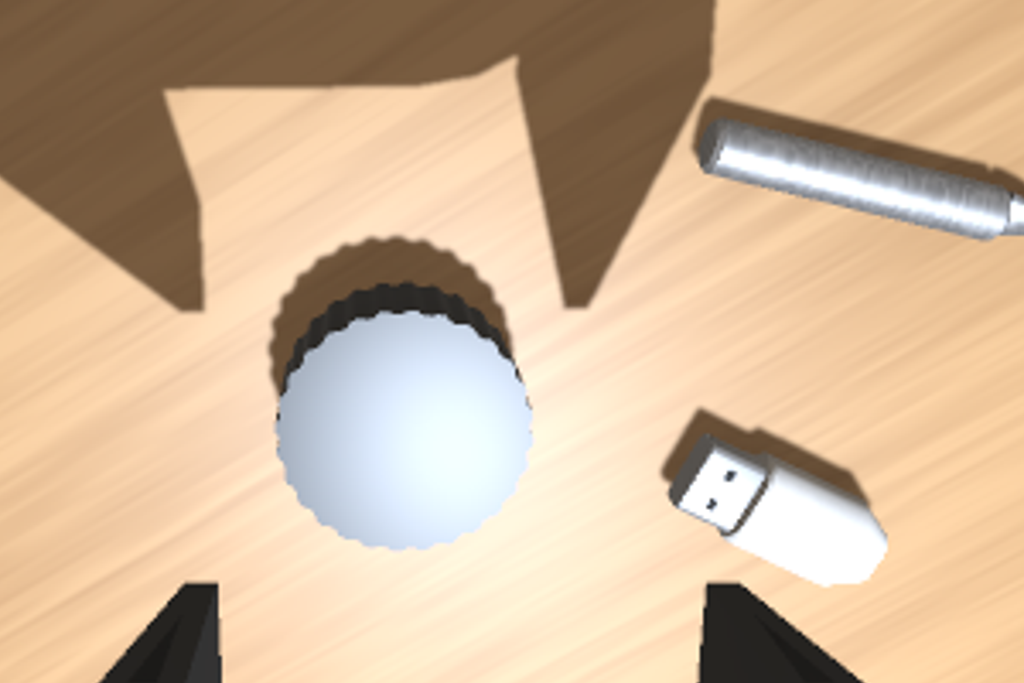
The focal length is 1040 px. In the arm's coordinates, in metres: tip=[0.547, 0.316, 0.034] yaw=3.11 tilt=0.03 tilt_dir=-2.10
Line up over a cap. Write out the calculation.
Cap: pixel (404, 418)
Going straight down, the gripper lands at: (431, 467)
Offset right in the image ≈ -0.004 m
Offset up in the image ≈ 0.008 m
Image right, in the arm's axes = (cos(yaw), sin(yaw)) = (cos(3.11), sin(3.11)) = (-1.000, 0.032)
Image up, in the arm's axes = (-sin(yaw), cos(yaw)) = (-0.032, -1.000)
Move = offset right × image right + offset up × image up = -0.004 × (-1.000, 0.032) + 0.008 × (-0.032, -1.000) = (0.004, -0.008) m
Target = tip + move = (0.547, 0.316) + (0.004, -0.008) = (0.551, 0.308) m
Length of the move = √(0.004² + (-0.008)²) = 0.009 m
Already lined up (within 0.02 m)? 0.009 < 0.02, so yes
